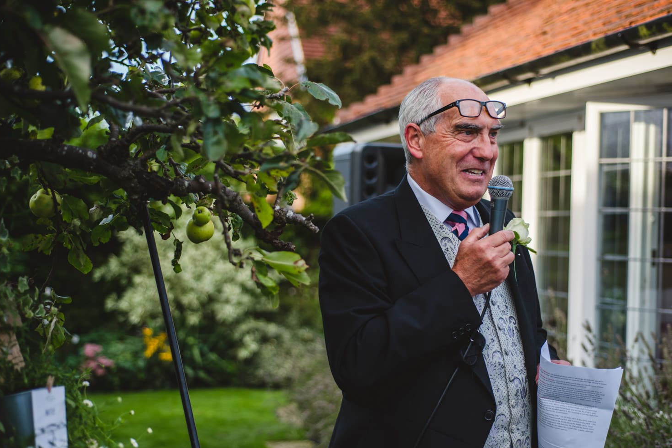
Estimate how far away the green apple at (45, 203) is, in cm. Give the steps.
Endpoints: (29, 202), (61, 202)
True size ~ 8.1 cm
Size in pixels = 61 - 29 = 32 px
Focal length ~ 620 px
Distance = focal length * true size / size in pixels = 620 * 8.1 / 32 = 156.9 cm
